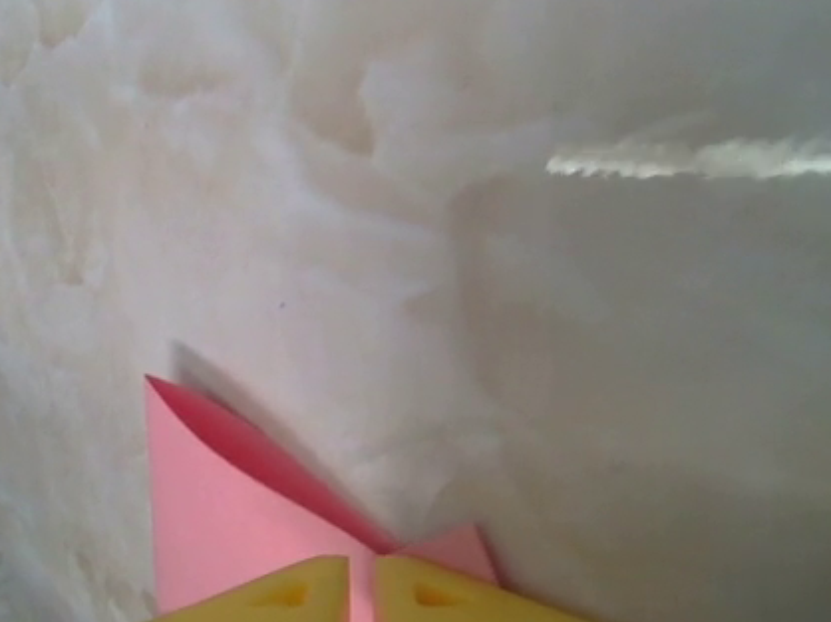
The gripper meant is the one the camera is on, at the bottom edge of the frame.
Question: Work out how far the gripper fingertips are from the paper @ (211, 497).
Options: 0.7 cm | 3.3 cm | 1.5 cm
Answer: 3.3 cm

